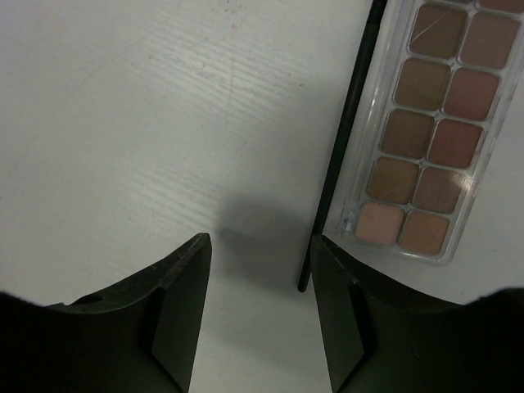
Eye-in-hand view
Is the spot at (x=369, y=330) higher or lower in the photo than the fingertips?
Lower.
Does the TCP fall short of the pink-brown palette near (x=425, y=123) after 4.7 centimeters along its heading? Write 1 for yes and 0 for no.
0
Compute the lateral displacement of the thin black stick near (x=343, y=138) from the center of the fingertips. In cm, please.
3.8 centimeters right.
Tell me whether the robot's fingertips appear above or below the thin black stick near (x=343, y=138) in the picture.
Below.
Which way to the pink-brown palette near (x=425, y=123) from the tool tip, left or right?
Right.
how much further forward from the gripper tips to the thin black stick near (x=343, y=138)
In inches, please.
1.3 inches.
